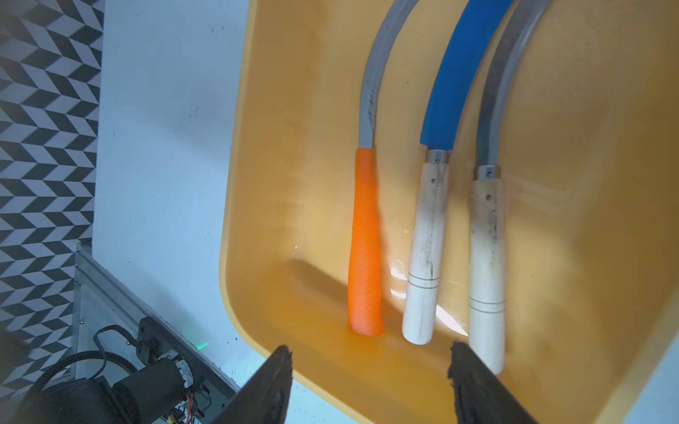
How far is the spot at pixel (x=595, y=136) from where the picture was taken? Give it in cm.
Approx. 13.4 centimeters
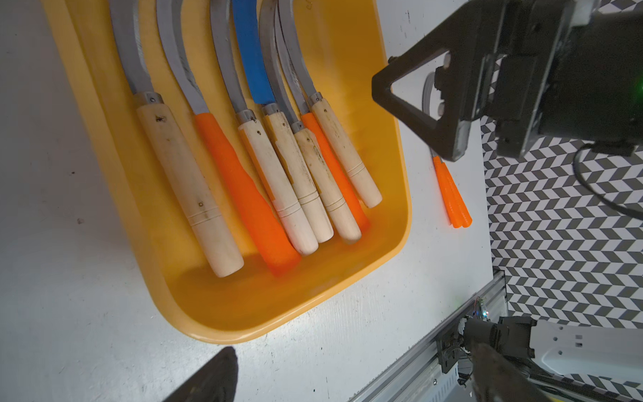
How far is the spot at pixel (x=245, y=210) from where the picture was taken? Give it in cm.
Approx. 21.7 centimeters
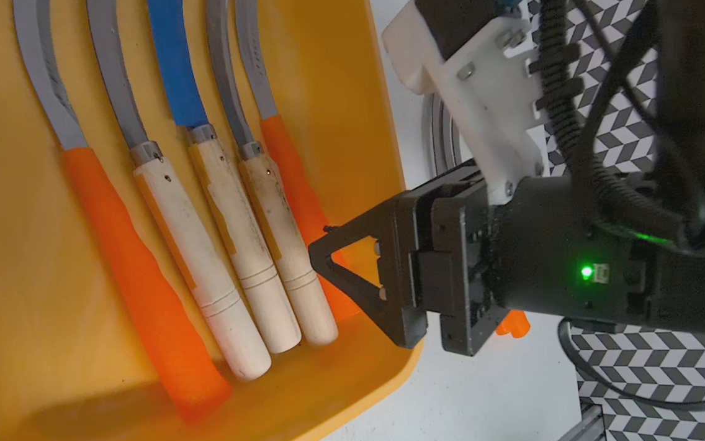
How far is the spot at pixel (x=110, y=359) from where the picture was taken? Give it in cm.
Approx. 19.7 centimeters
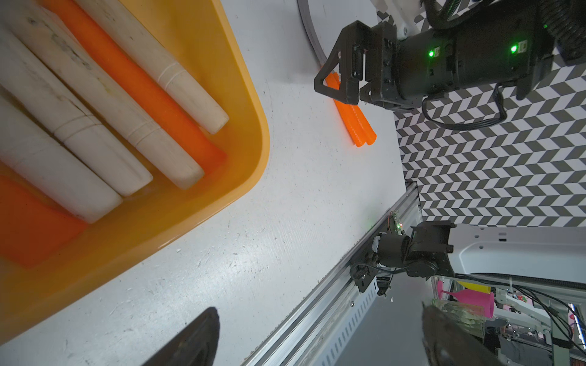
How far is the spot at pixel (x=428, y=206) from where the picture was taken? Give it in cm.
Approx. 63.3 centimeters
